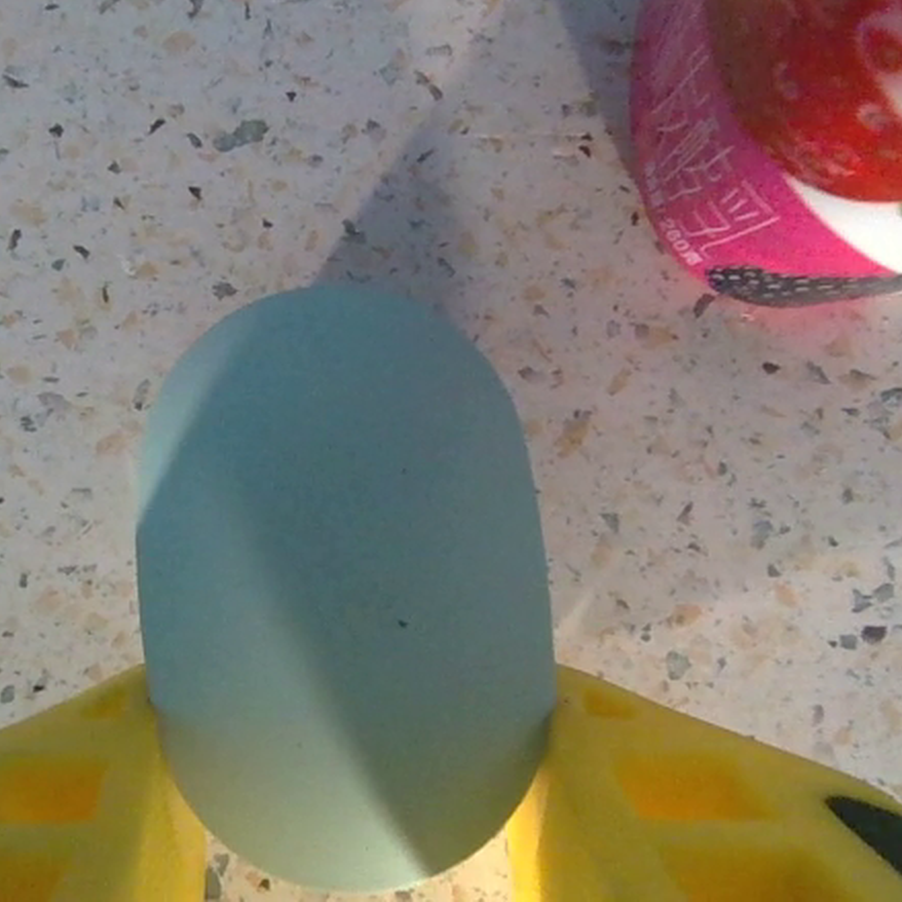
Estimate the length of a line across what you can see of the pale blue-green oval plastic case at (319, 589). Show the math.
Physical size ≈ 4.0 cm
Opposite edges: (139, 604), (545, 572)
Apparent size = √((545 - 139)² + (604 - 572)²) = 407 px
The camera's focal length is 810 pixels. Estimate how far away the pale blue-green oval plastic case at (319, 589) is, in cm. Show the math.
Distance = focal length × physical size / apparent size = 810 × 4.0 / 407 = 8.0 cm
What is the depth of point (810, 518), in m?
0.101
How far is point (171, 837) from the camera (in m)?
0.070
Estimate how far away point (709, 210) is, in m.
0.085
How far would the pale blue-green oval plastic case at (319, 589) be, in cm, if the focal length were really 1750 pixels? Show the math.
Distance = focal length × physical size / apparent size = 1750 × 4.0 / 407 = 17.2 cm
